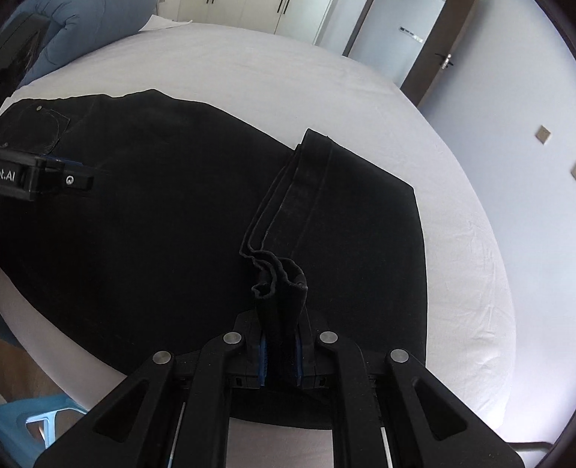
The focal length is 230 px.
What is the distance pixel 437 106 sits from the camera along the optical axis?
1532 millimetres

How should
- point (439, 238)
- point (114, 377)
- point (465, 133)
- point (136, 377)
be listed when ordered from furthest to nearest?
point (465, 133) → point (439, 238) → point (114, 377) → point (136, 377)

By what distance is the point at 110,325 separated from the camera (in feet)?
0.336

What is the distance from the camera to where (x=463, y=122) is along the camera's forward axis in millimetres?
1247

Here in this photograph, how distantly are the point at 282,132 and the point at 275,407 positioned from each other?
301 mm

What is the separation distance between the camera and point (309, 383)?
2.48 inches

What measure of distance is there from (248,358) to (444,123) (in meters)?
2.182

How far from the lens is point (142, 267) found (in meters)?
0.130

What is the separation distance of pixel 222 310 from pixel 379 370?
0.099 meters

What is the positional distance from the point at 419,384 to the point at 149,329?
137 millimetres

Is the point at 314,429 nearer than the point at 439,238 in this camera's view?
Yes

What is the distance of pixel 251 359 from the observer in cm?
6.8

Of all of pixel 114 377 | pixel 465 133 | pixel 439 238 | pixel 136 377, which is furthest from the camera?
pixel 465 133

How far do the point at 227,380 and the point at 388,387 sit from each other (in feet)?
0.167

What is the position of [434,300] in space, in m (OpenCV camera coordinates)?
(0.156, 0.070, 0.202)

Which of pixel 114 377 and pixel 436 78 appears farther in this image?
pixel 436 78

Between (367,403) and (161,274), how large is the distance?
137mm

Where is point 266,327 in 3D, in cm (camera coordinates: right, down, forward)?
(-0.8, 3.6, 8.3)

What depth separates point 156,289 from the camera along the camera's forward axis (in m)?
0.126

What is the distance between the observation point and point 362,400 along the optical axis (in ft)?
0.150

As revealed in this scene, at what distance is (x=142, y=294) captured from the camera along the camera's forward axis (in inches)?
4.74

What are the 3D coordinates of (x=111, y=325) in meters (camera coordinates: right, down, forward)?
(-0.108, 0.057, 0.103)

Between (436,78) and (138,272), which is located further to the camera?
(436,78)
